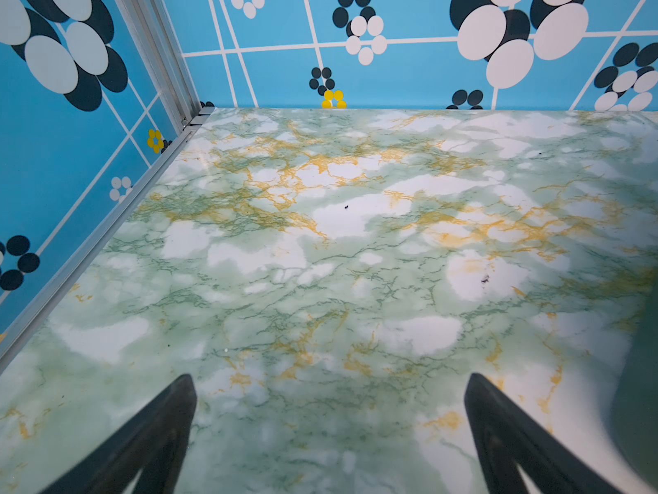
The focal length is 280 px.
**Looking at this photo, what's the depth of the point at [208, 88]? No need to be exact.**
approximately 16 in

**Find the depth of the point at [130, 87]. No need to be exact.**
approximately 14 in

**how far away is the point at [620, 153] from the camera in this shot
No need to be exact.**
approximately 11 in

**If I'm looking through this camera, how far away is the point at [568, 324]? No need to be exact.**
approximately 7 in

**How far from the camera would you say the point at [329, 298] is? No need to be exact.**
approximately 8 in

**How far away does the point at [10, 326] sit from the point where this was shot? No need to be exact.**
approximately 10 in

